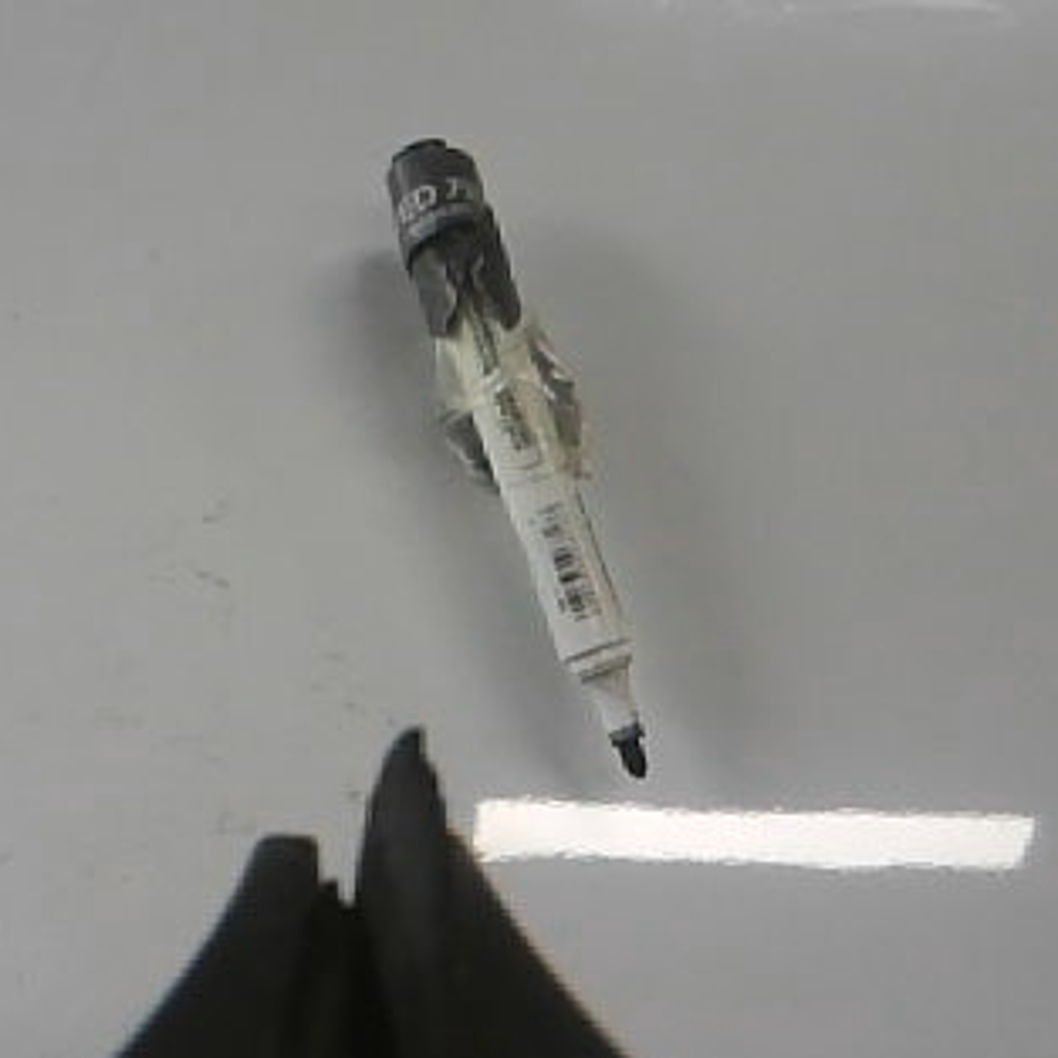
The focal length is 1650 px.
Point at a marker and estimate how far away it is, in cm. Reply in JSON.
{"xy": [512, 414], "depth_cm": 33.5}
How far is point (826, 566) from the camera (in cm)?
35.4
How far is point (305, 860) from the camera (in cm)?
12.7
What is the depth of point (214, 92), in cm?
37.4
